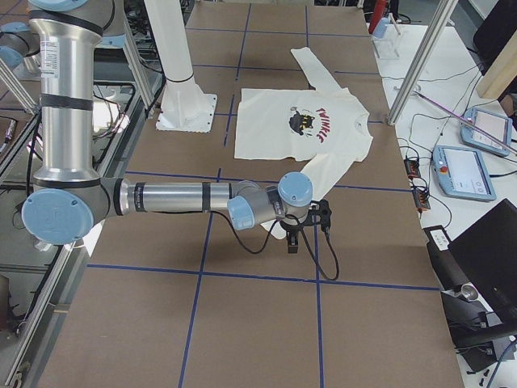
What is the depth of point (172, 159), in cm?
131.0
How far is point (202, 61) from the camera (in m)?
1.736
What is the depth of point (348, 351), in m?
0.885
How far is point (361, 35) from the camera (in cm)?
193.9
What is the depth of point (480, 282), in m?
0.925
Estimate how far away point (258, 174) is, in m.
1.263
